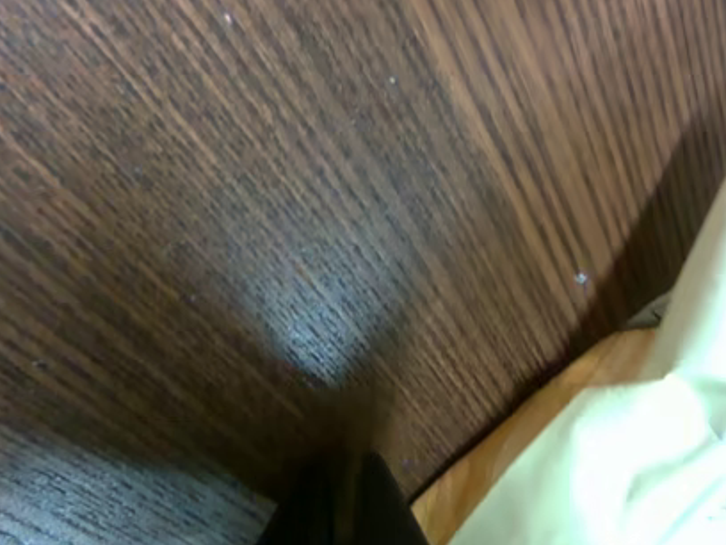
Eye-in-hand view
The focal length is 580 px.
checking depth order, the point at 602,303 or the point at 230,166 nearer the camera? The point at 230,166.
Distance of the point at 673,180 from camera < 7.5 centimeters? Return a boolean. False
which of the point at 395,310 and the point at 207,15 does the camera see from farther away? The point at 395,310.
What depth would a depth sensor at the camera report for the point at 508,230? 9.7 centimeters.
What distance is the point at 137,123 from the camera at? 6.4 centimeters.
